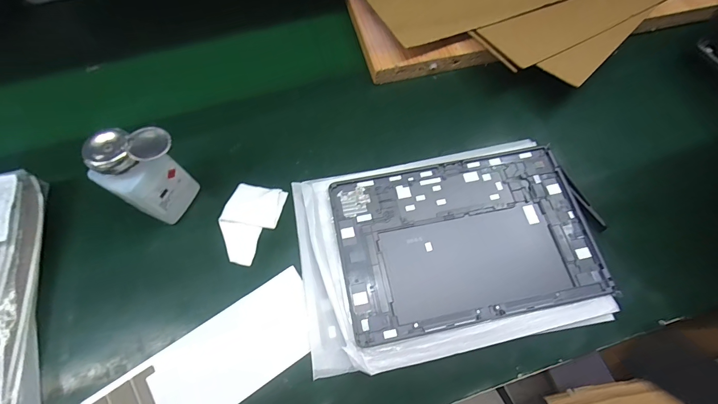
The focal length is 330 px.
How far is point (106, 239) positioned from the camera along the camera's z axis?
0.350m

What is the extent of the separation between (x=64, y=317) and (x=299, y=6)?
547 mm

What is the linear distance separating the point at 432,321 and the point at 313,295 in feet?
0.382

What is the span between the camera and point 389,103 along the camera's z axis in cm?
43.4

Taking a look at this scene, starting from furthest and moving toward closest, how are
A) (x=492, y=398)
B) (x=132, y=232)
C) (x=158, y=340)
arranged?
(x=492, y=398)
(x=132, y=232)
(x=158, y=340)

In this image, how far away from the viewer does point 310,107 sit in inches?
16.74

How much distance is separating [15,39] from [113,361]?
0.543m

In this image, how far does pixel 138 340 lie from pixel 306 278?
168mm

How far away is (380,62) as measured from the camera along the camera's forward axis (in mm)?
413

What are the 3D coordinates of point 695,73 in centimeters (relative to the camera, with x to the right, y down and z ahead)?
(43.9, -16.8, 43.1)

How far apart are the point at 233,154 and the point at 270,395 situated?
26.2 centimetres

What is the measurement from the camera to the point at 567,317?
0.317m

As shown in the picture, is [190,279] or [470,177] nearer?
[190,279]

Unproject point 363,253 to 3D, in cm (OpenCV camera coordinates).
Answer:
(0.5, 5.2, 33.5)

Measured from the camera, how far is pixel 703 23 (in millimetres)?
420

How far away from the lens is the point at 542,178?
1.204ft

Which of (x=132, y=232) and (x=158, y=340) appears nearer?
(x=158, y=340)

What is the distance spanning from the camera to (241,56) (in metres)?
0.471

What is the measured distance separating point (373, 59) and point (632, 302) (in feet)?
1.263

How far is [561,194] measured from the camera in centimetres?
35.9

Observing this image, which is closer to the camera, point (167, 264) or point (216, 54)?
point (167, 264)

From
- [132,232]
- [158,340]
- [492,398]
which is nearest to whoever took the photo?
[158,340]

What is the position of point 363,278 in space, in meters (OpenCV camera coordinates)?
(0.004, 0.076, 0.326)
